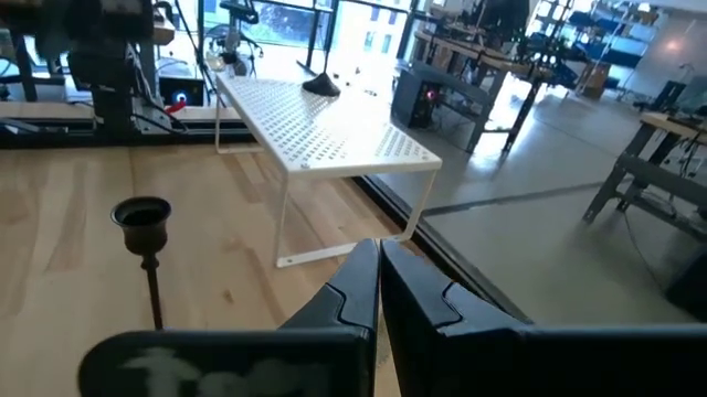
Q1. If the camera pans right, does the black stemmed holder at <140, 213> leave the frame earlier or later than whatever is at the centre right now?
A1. Earlier

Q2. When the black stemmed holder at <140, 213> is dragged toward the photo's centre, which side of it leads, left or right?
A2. Right

